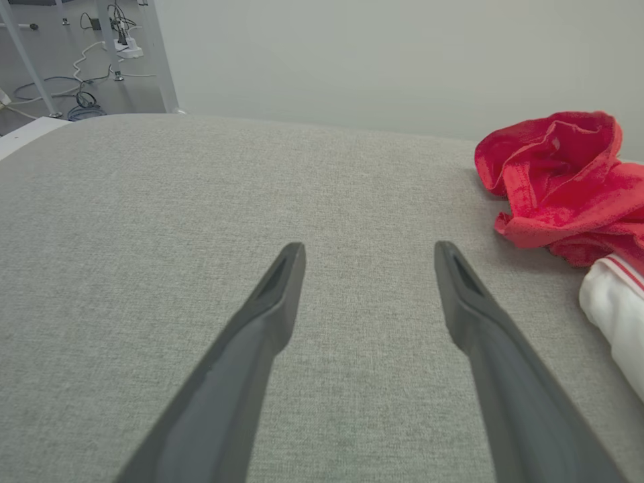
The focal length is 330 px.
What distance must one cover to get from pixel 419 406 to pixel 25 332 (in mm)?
220

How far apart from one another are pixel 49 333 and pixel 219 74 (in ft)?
1.78

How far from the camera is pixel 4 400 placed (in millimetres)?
170

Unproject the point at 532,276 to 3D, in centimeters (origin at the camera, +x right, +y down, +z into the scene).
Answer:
(15.3, 2.6, 22.3)

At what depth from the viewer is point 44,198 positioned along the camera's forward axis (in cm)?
28.0

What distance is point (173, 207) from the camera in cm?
26.7

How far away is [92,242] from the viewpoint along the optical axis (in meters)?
0.24

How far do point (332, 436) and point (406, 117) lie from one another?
577 mm

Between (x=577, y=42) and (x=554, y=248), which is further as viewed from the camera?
(x=577, y=42)

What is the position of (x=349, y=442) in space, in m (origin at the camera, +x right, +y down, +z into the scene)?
(0.014, 0.097, 0.158)

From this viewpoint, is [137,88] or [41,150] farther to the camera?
[137,88]

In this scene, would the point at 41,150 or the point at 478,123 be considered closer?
the point at 41,150

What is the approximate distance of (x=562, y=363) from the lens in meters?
0.18

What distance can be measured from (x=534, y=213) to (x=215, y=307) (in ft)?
0.73

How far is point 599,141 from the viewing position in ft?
0.66

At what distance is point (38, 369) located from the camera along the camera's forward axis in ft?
0.59

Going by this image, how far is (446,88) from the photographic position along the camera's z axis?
21.99 inches

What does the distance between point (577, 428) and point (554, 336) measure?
179 mm

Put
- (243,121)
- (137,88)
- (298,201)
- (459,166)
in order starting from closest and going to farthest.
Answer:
1. (298,201)
2. (459,166)
3. (243,121)
4. (137,88)

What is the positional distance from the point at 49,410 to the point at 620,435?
0.955 feet

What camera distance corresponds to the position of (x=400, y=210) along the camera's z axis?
10.57 inches

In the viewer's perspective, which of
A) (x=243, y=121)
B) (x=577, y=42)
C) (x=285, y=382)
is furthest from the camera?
(x=577, y=42)

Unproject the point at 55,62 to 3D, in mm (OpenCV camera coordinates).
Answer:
(-1182, -795, 1491)
